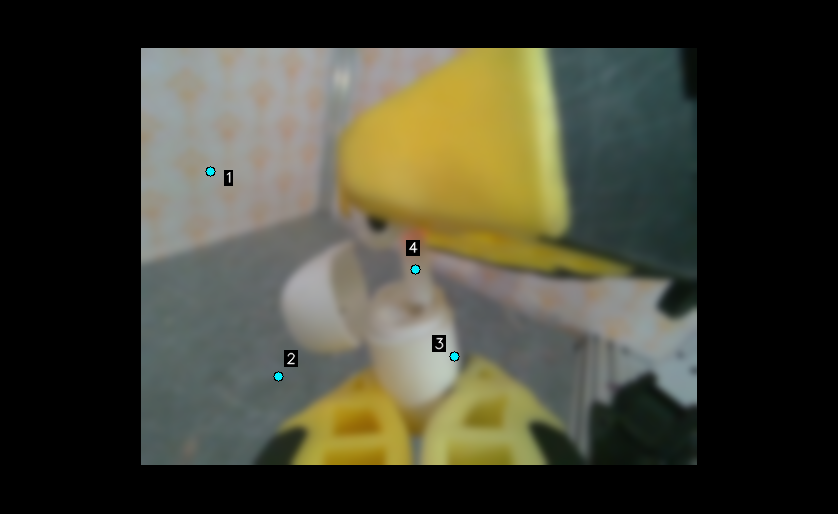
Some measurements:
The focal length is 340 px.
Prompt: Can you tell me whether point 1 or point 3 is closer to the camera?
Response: point 3

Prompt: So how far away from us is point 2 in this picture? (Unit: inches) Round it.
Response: 18 inches

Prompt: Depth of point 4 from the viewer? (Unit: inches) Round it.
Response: 3 inches

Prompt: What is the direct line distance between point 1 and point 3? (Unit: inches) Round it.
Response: 28 inches

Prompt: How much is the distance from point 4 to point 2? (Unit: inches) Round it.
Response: 17 inches

